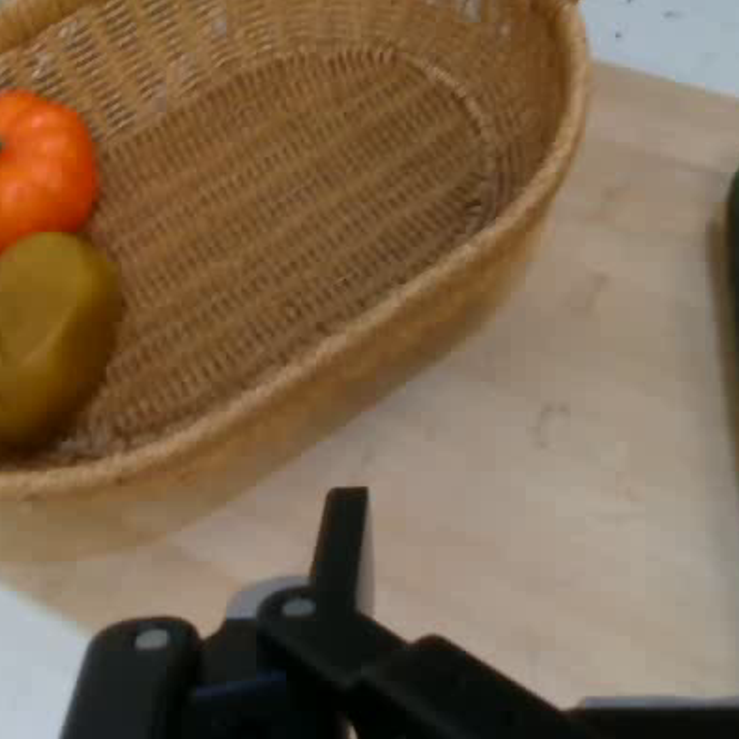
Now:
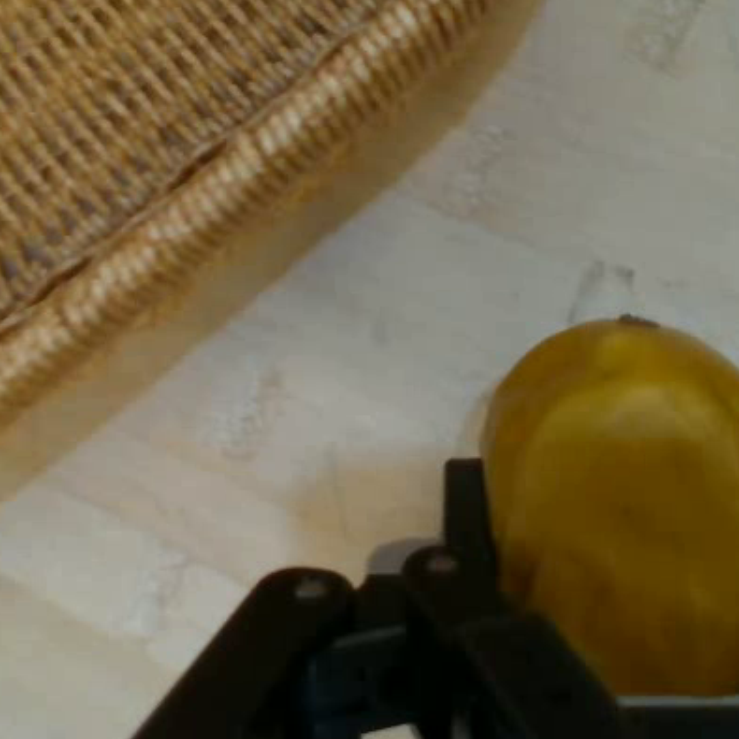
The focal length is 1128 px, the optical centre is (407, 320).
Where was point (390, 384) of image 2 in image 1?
[433, 458]
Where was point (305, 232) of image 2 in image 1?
[389, 382]
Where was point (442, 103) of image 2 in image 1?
[467, 323]
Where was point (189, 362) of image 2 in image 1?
[319, 445]
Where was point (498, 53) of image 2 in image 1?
[498, 302]
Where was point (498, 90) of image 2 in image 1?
[497, 319]
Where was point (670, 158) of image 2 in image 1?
[586, 354]
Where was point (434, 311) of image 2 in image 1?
[459, 423]
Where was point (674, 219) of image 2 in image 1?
[587, 383]
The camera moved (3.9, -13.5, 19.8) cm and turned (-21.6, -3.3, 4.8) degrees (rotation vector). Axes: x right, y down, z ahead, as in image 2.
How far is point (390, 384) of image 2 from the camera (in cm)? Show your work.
In image 1: (433, 458)
Lens distortion: small
With the camera's turn undone = (433, 458) rotated by (21.6, 3.3, -4.8) degrees = (494, 20)
Shift in y = 20 - 384 = -364 px
Pixels from centre = 20 - 320 = -300 px
Depth = (focal length * move down - pixels from centre * move ahead) / shift = (1128 * (-13.5) - (-300) * 19.8) / (-364) = (-15228 - (-5940)) / (-364) = -9288 / (-364) = 25.5 cm
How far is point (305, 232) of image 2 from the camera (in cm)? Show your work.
In image 1: (389, 382)
Lens distortion: small
With the camera's turn undone = (389, 382) rotated by (21.6, 3.3, -4.8) degrees = (442, -58)
Shift in y = -58 - 232 = -290 px
Pixels from centre = -58 - 320 = -378 px
Depth = (focal length * move down - pixels from centre * move ahead) / shift = (1128 * (-13.5) - (-378) * 19.8) / (-290) = (-15228 - (-7484.4)) / (-290) = -7743.6 / (-290) = 26.7 cm
